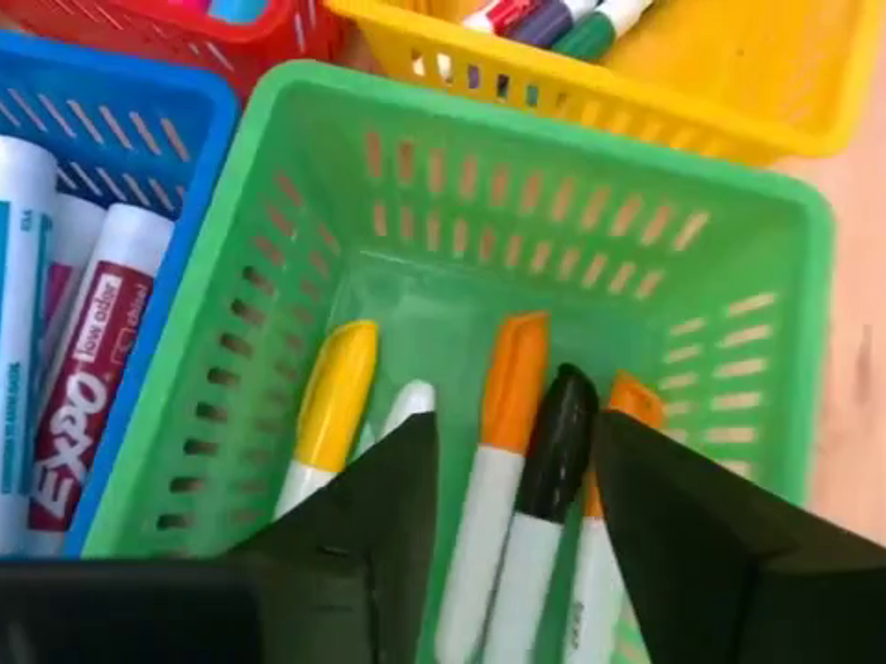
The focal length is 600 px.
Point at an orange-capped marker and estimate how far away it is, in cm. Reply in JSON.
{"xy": [597, 600], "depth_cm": 13.8}
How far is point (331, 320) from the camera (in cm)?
16.0
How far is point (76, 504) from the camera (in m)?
0.14
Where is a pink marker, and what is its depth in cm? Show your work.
Pixel: (137, 231)
Edge pixels: (29, 536), (142, 210)
Size in pixels = √((142 − 29)² + (536 − 210)²) = 345 px
Real size ≈ 8.1 cm
Depth = focal length × real size / size in pixels = 600 × 8.1 / 345 = 14.1 cm
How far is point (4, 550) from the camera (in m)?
0.12
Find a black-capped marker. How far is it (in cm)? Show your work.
Pixel: (560, 443)
Edge pixels: (515, 509), (563, 521)
Size in pixels = √((563 − 515)² + (521 − 509)²) = 49 px
Real size ≈ 1.2 cm
Depth = focal length × real size / size in pixels = 600 × 1.2 / 49 = 14.7 cm
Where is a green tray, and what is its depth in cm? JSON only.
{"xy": [423, 211], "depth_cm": 14.5}
